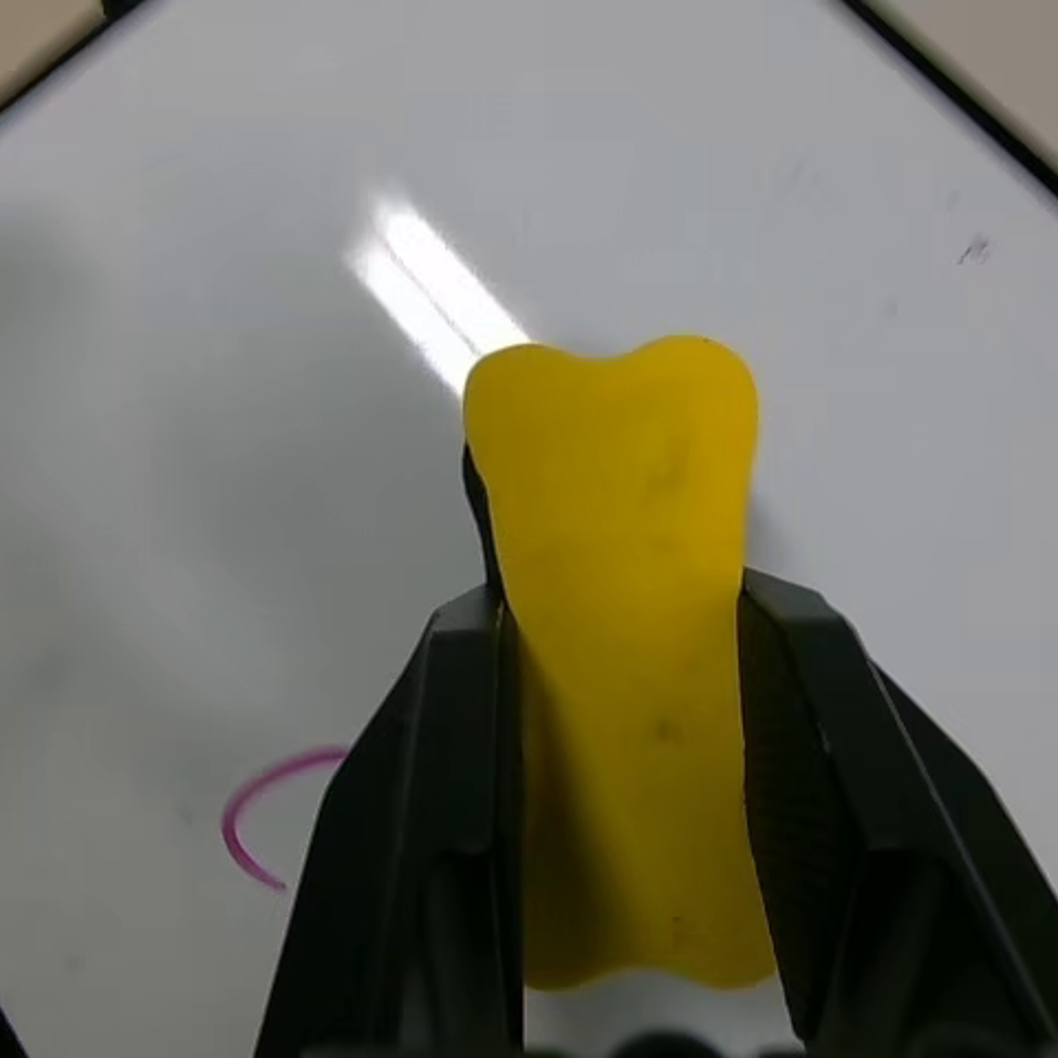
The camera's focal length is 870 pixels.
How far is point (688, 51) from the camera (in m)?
0.144
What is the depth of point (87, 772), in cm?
13.2
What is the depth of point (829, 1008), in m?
0.070
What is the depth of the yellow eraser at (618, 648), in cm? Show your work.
Actual span ≈ 6.5 cm
Opposite edges: (609, 358), (628, 968)
Apparent span = √((628 - 609)² + (968 - 358)²) = 610 px
Distance from the camera = focal length · actual span / apparent span = 870 · 6.5 / 610 = 9.3 cm
